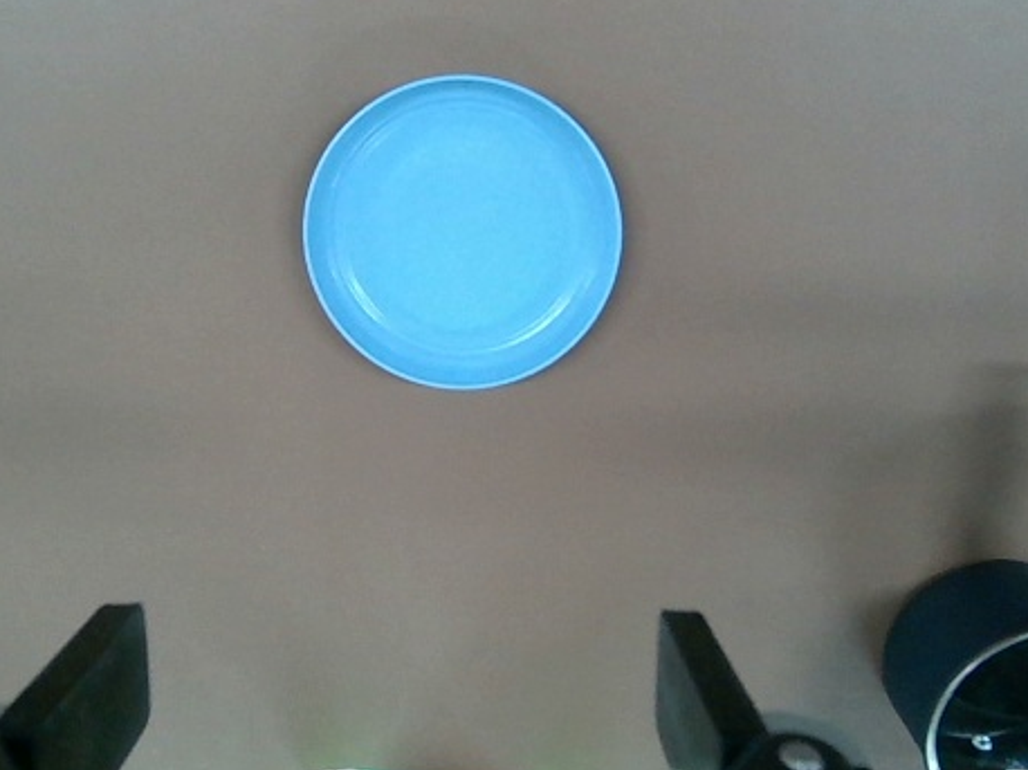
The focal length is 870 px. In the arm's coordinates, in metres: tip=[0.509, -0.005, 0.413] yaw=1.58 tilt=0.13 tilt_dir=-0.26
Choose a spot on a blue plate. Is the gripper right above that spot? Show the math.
Blue plate: pixel (465, 212)
Spot straight below the gripper: (467, 254)
Gap right in the picture: about -0.002 m
Gap up in the picture: about 0.027 m
Picture right, in the arm's axes = (cos(yaw), sin(yaw)) = (cos(1.58), sin(1.58)) = (-0.009, 1.000)
Picture up, in the arm's axes = (-sin(yaw), cos(yaw)) = (-1.000, -0.009)
Move = gap right * picture right + gap up * picture up = -0.002 * (-0.009, 1.000) + 0.027 * (-1.000, -0.009) = (-0.027, -0.002) m
Target = tip + move = (0.509, -0.005) + (-0.027, -0.002) = (0.482, -0.007) m
Distance to move = sqrt((-0.027)^2 + (-0.002)^2) = 0.027 m
Lined up (within 0.02 m)? 0.027 >= 0.02, so no
